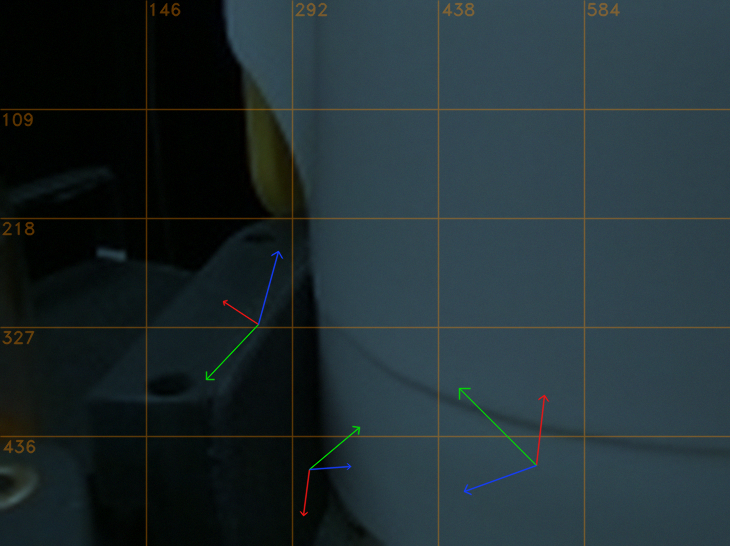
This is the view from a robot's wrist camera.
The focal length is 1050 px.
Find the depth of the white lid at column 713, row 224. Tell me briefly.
Roughly 5.7 centimeters from the viewpoint.
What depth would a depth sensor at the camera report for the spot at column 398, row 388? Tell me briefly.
Around 7.4 centimeters.
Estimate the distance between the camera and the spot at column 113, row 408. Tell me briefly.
Somewhere near 7.6 centimeters.
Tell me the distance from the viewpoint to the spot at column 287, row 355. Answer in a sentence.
The camera is 8.6 centimeters from the spot at column 287, row 355.
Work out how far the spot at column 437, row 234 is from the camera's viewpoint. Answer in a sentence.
The spot at column 437, row 234 sits about 6.7 centimeters away.
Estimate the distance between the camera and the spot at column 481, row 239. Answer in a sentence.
It's 6.4 centimeters away.
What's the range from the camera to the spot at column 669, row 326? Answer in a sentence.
Its depth is about 6.0 centimeters.
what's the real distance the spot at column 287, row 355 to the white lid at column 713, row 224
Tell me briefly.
Best guess: 3.9 centimeters.
